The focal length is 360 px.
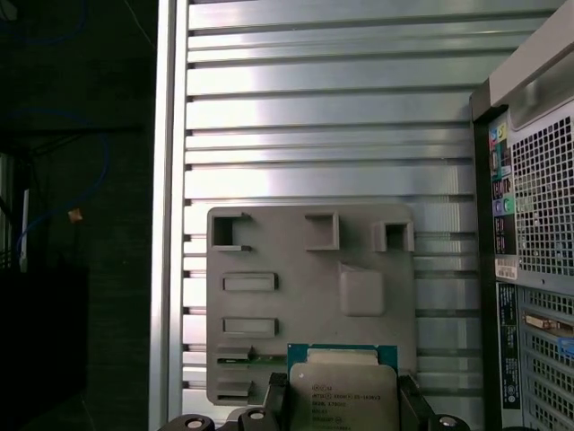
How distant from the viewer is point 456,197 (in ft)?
1.217

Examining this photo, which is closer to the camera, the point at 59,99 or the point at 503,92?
the point at 503,92

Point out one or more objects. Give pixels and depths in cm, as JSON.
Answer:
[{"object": "grey fixture tray", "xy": [309, 297], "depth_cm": 36.8}, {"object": "silvery square cpu", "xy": [343, 395], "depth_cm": 12.4}]

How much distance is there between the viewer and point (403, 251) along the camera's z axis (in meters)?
0.364

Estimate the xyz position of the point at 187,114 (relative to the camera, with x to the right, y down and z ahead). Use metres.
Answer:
(-0.111, -0.119, 0.400)

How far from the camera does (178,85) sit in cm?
40.2

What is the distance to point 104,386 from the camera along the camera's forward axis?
1.148 m

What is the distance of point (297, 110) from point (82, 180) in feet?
3.562

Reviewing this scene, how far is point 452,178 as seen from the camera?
37.1 centimetres

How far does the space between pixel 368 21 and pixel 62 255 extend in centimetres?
121.3

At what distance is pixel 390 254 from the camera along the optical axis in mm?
365

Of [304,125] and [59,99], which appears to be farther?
[59,99]

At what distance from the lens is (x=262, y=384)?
0.360 m

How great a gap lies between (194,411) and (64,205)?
1.094 m

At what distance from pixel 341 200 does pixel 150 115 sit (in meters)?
1.052

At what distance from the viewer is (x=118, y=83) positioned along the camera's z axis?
1246 mm

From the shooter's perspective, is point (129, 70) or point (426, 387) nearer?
point (426, 387)

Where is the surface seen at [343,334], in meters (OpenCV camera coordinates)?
(0.059, 0.117, 0.362)
